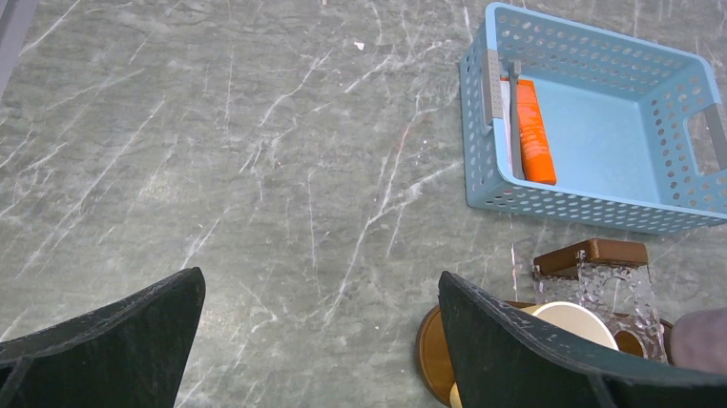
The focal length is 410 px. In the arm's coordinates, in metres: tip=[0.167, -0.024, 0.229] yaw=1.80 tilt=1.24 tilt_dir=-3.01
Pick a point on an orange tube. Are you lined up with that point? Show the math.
Orange tube: pixel (535, 154)
Spot straight below the gripper: (262, 334)
Error right in the picture ≈ 0.278 m
Error up in the picture ≈ 0.197 m
Picture right, in the arm's axes = (cos(yaw), sin(yaw)) = (cos(1.80), sin(1.80)) = (-0.227, 0.974)
Picture up, in the arm's axes = (-sin(yaw), cos(yaw)) = (-0.974, -0.227)
Move = error right × picture right + error up × picture up = 0.278 × (-0.227, 0.974) + 0.197 × (-0.974, -0.227) = (-0.255, 0.226) m
Target = tip + move = (0.167, -0.024) + (-0.255, 0.226) = (-0.088, 0.202) m
Distance to move = √((-0.255)² + 0.226²) = 0.341 m
Lined up (within 0.02 m)? 0.341 ≥ 0.02, so no
